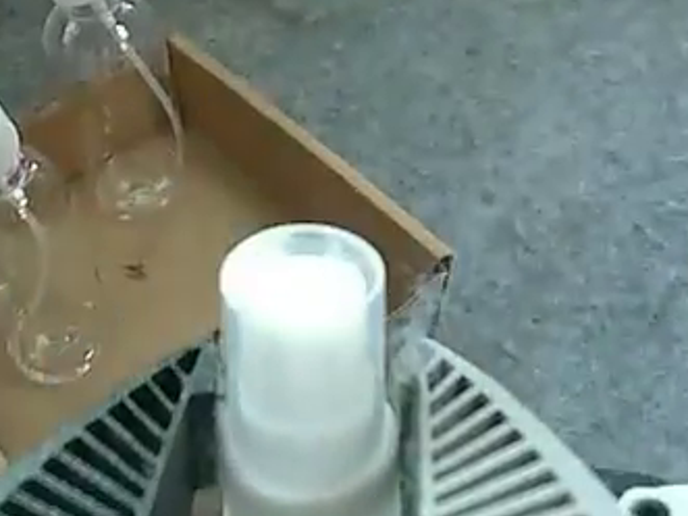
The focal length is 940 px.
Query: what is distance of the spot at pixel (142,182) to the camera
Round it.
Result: The camera is 38 cm from the spot at pixel (142,182).
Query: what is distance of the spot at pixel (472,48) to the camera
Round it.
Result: The camera is 42 cm from the spot at pixel (472,48).
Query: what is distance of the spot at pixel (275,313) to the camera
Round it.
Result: The camera is 11 cm from the spot at pixel (275,313).
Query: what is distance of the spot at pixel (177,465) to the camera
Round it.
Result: The camera is 11 cm from the spot at pixel (177,465).
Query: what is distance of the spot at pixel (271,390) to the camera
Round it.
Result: The camera is 12 cm from the spot at pixel (271,390).
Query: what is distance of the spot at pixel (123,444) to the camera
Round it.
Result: The camera is 11 cm from the spot at pixel (123,444).
